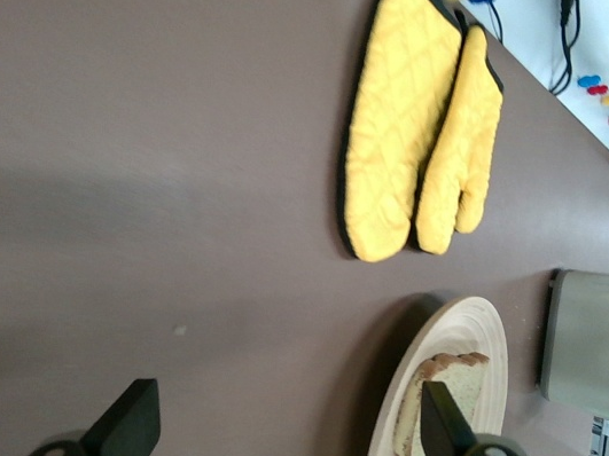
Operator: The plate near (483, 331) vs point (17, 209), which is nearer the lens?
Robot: Point (17, 209)
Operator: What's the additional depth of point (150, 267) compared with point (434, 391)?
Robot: Approx. 10.4 cm
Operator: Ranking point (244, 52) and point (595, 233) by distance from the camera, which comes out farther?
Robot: Point (595, 233)
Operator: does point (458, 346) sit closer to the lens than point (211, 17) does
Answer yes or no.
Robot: No
